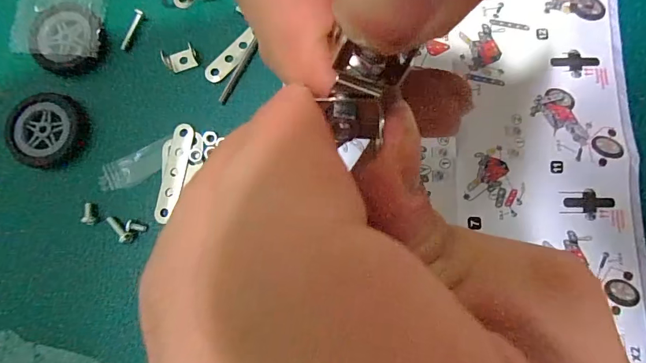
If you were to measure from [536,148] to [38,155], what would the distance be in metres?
0.241

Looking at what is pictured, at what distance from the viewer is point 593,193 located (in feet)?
0.562

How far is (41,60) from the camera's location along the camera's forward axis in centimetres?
18.1

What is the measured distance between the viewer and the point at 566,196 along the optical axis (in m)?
0.172

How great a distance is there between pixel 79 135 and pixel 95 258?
6.2 centimetres

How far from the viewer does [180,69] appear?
18.7 cm

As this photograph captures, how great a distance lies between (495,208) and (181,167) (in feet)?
0.498

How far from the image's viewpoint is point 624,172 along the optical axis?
171 millimetres

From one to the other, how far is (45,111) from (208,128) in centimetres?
8.1

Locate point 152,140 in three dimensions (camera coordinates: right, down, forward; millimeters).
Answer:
(-85, -21, 182)

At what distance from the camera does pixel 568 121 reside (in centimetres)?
17.7

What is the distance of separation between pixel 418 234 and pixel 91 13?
206 millimetres

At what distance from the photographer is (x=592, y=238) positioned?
0.169 m

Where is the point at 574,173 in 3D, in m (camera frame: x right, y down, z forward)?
(0.119, -0.004, 0.172)

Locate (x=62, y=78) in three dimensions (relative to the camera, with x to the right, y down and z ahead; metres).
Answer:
(-0.131, -0.052, 0.183)

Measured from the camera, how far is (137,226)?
174 millimetres

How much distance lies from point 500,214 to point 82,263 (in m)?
0.206

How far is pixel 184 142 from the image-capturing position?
18.0cm
